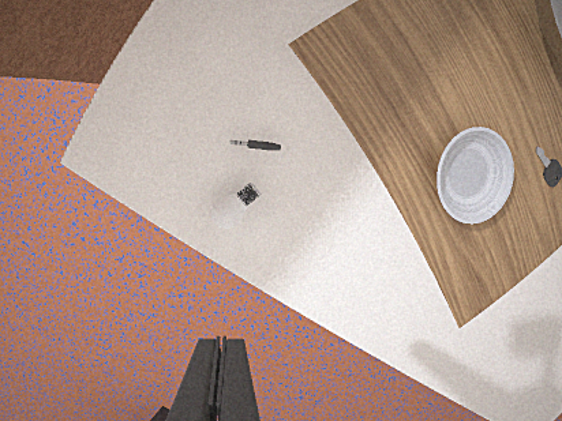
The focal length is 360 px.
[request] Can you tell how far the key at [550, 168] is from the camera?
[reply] 303 mm
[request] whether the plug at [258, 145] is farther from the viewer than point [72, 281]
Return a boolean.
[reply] false
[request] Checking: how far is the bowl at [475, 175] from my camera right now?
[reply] 298 mm
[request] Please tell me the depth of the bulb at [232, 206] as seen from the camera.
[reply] 271 mm
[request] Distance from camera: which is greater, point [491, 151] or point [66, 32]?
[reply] point [66, 32]
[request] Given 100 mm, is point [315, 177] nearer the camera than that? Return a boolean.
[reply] false
